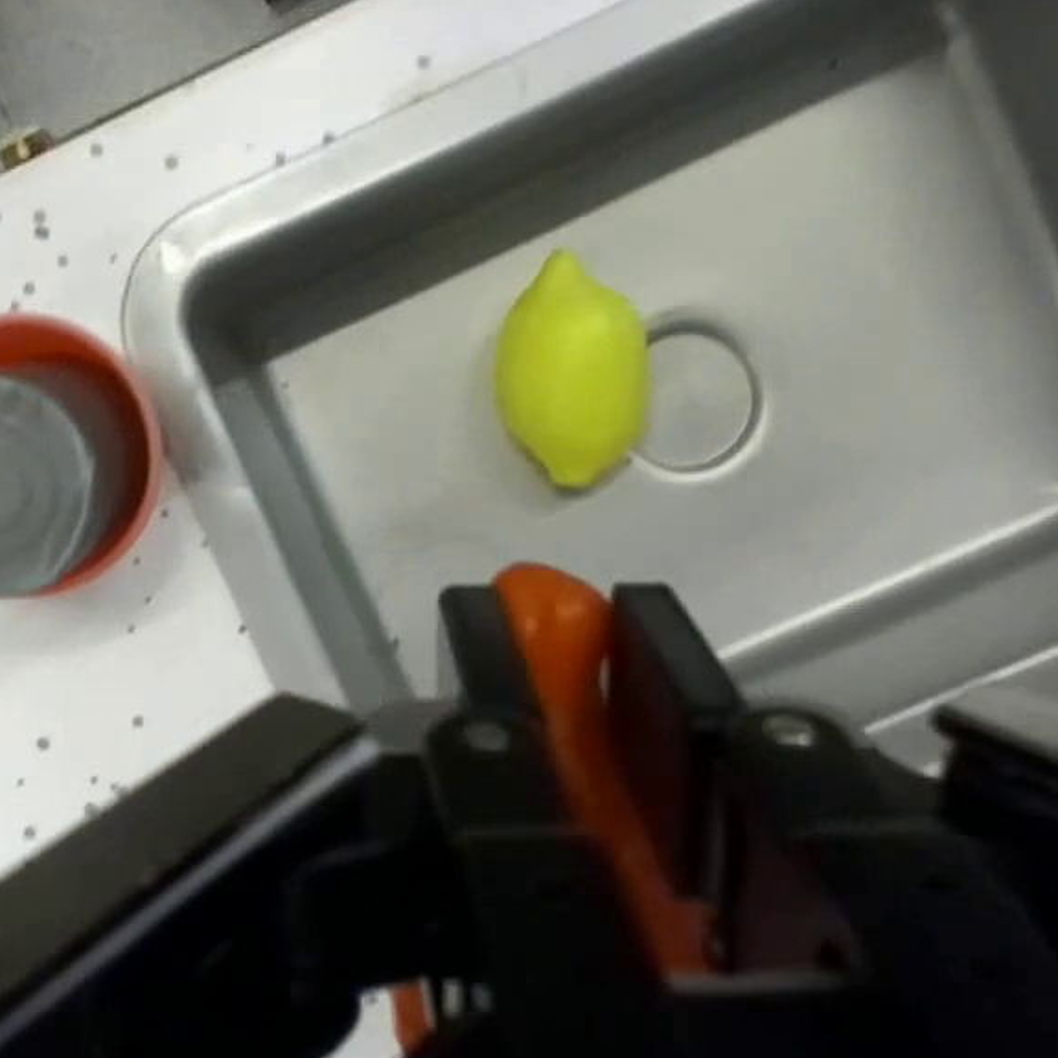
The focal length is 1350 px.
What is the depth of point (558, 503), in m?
0.366
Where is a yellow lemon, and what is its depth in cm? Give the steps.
Location: (575, 372)
Edge pixels: (504, 320), (642, 433)
Size in the image = √((642 - 504)² + (433 - 320)²) = 178 px
True size ≈ 4.6 cm
Distance from the camera = focal length · true size / size in the image = 1350 · 4.6 / 178 = 34.9 cm
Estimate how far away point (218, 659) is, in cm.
32.1
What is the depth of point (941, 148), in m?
0.344
